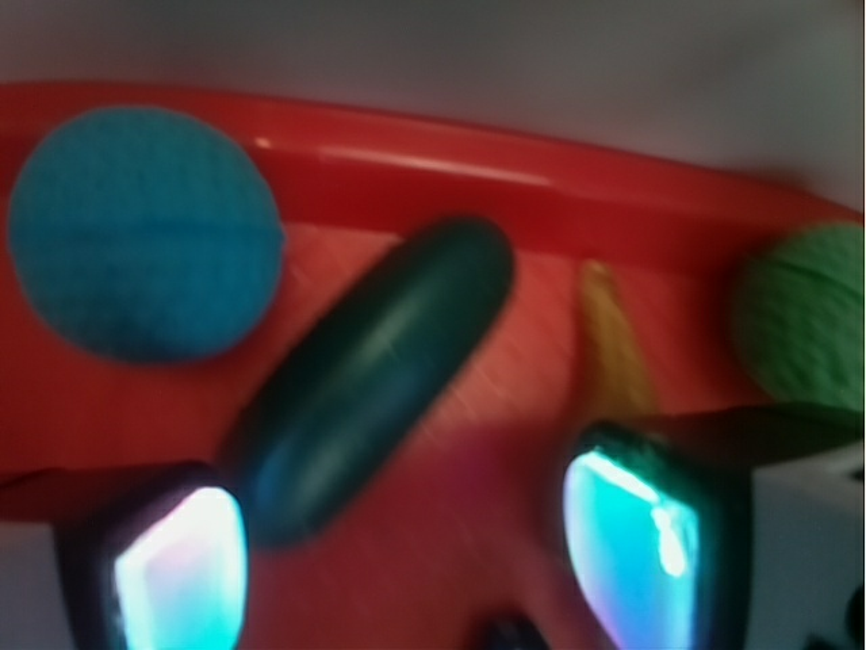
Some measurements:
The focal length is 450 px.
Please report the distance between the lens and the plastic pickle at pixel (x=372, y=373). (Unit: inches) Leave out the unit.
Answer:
2.7
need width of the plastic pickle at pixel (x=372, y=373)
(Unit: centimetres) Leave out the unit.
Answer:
2.2
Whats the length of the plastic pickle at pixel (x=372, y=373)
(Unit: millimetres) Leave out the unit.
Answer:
63
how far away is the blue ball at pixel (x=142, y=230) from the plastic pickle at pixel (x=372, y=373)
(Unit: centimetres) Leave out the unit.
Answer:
3.7
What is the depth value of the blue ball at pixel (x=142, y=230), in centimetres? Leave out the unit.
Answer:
5.5
